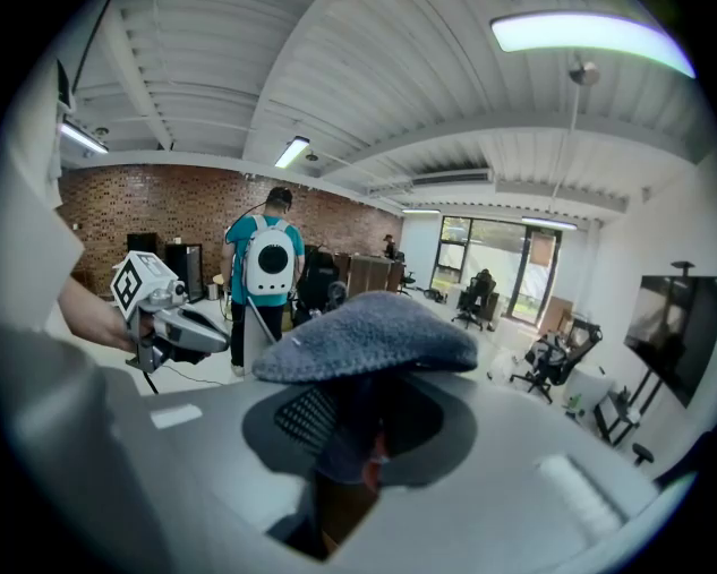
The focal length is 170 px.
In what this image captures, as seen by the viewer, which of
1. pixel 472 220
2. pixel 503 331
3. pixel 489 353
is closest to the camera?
pixel 489 353

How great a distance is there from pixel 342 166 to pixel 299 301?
2.635m

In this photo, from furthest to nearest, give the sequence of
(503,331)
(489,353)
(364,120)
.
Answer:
(503,331) > (489,353) > (364,120)

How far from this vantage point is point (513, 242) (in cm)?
343.3

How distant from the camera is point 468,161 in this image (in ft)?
6.436

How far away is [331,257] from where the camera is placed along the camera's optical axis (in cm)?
200.5

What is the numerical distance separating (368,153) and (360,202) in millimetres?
2149

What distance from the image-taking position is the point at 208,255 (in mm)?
2695

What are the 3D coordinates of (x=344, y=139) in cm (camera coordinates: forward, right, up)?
(209.5, -22.1, 224.9)

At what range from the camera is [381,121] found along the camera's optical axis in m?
1.566

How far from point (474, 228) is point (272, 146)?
210.13 inches

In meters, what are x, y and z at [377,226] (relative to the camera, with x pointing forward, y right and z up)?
(4.990, 0.586, 1.835)

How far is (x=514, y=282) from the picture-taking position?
11.450 feet

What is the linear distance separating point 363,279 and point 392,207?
3.228m

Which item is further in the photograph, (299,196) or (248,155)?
(299,196)

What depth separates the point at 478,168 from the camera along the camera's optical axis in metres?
2.055

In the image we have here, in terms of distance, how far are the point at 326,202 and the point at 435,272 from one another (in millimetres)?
3995

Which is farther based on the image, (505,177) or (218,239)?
(218,239)

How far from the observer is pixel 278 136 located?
1952 millimetres

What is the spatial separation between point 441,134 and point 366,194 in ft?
10.104

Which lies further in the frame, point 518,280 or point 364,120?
point 518,280

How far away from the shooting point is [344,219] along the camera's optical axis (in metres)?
4.264

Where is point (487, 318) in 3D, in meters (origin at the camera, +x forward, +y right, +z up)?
(3.087, 2.741, -0.702)
